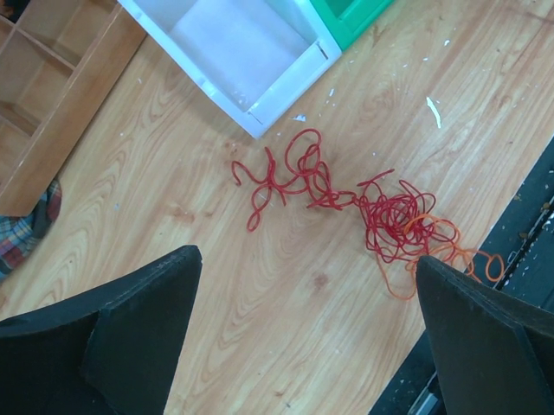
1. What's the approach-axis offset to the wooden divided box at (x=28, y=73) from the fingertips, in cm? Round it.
About 30 centimeters
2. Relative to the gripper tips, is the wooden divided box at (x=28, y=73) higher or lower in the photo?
Higher
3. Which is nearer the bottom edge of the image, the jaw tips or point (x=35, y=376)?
Point (x=35, y=376)
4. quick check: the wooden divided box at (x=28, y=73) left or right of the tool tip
Left
